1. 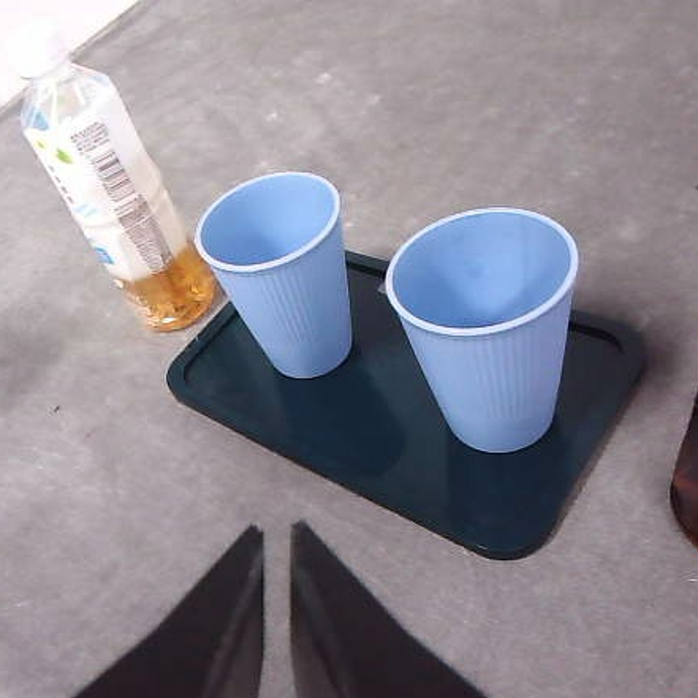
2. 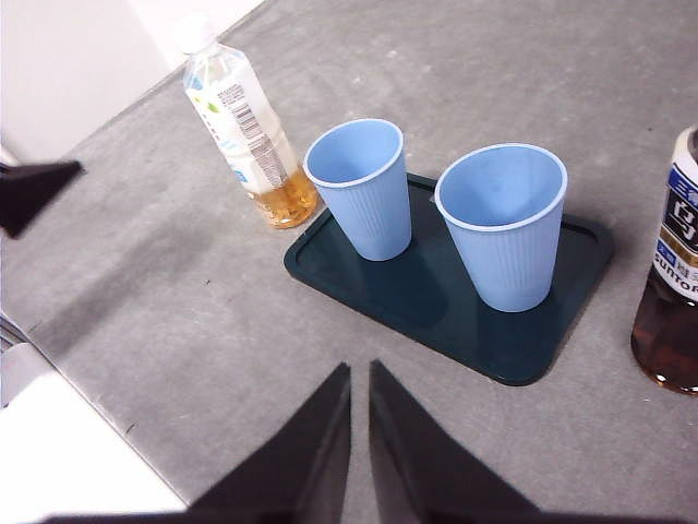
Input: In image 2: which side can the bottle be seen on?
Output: left
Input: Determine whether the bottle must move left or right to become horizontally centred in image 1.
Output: right
